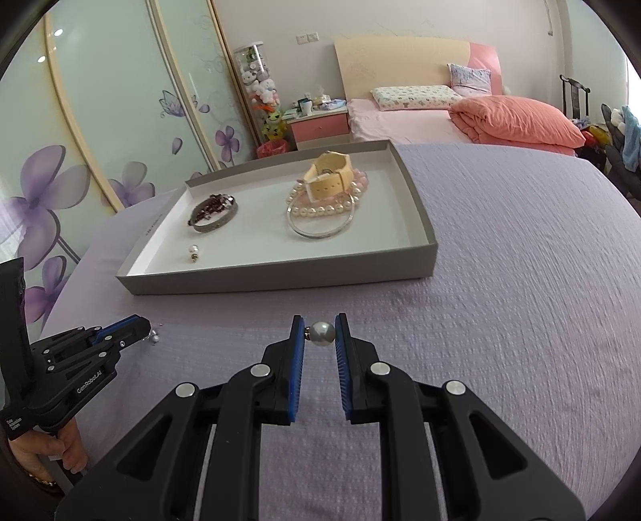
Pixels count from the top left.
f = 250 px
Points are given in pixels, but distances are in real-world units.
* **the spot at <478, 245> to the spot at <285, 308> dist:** 17.4 cm.
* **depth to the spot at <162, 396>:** 14.6 cm.
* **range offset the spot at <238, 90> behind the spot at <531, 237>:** 152.0 cm.
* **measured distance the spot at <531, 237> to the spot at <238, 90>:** 228.7 cm.
